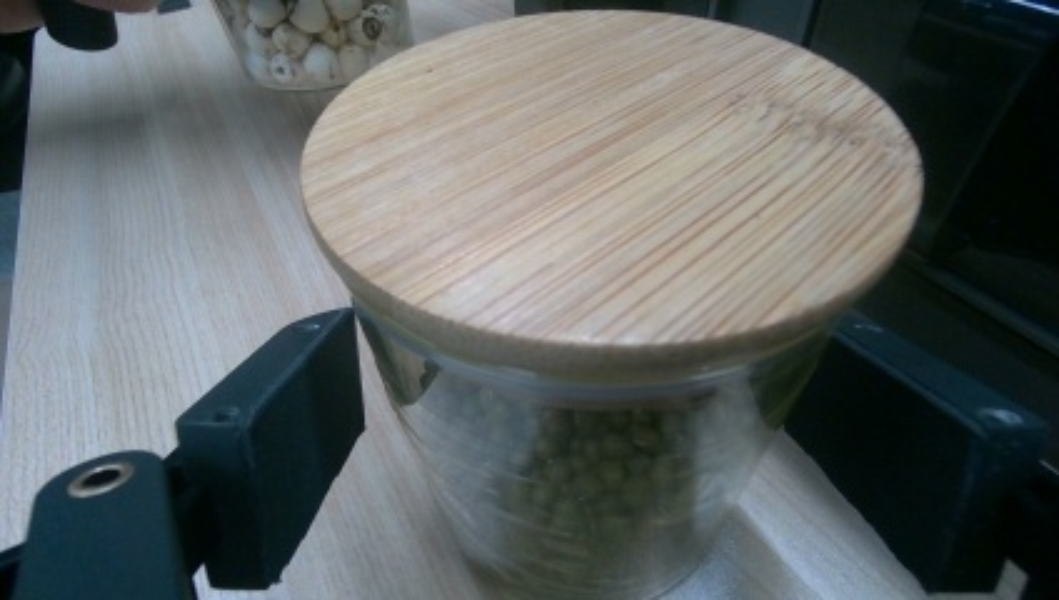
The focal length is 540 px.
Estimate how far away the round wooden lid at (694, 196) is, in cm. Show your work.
Physical size ≈ 8.1 cm
Endpoints: (305, 196), (920, 196)
Size in the image = 920 - 305 = 615 px
Distance from the camera = focal length × physical size / size in the image = 540 × 8.1 / 615 = 7.1 cm
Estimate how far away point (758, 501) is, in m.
0.15
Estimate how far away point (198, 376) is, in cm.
17.9
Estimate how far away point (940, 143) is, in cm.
11.2
